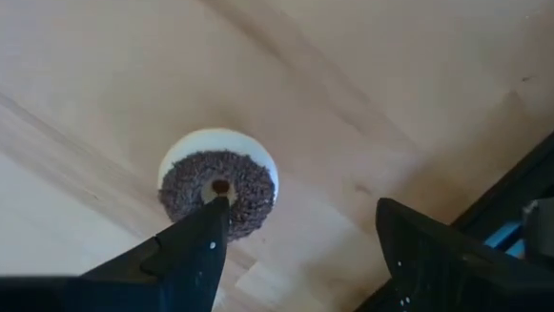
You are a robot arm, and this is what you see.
(1) Tell me the distance from the camera to pixel (14, 147).
Solution: 125 millimeters
(2) How far are pixel (14, 147) and pixel (309, 10) from each other?
Solution: 129 millimeters
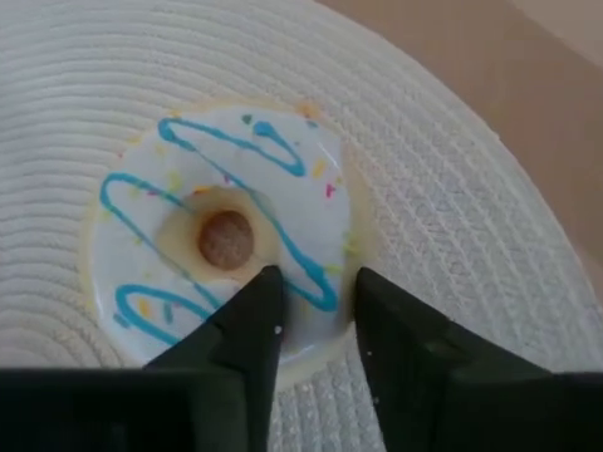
(3) Tell me the distance from the camera to the white donut at pixel (226, 239).
Solution: 112 millimeters
(4) How far are pixel (200, 52) and the white donut at pixel (226, 239) from each other?
Solution: 71 millimeters
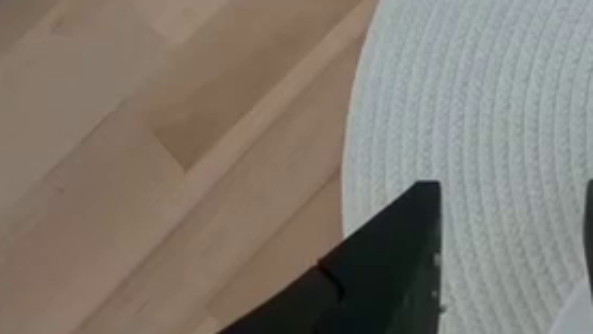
(5) Tell me the distance from the camera to pixel (591, 1).
Solution: 236 millimeters
(6) How far are pixel (341, 315) and pixel (341, 18) from each other?
Solution: 220 millimeters
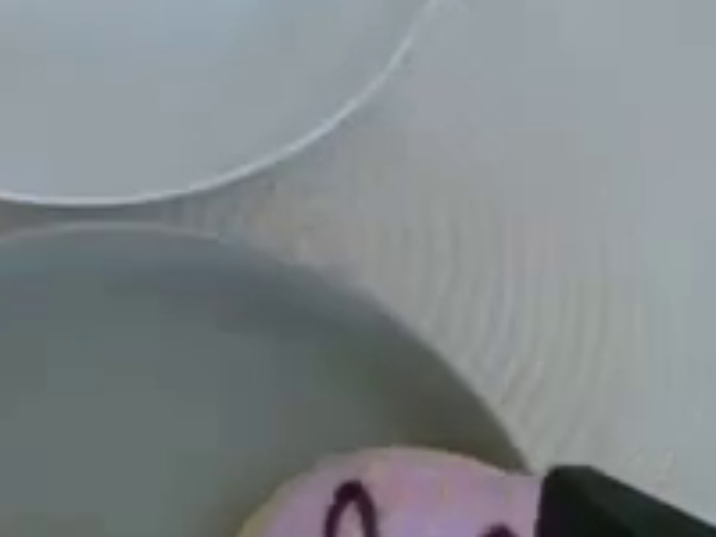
(7) Tell me the distance from the camera to pixel (223, 502).
Solution: 243 millimeters
(8) How far are pixel (510, 266) and the plate at pixel (87, 26) from each other?
Solution: 115 millimeters
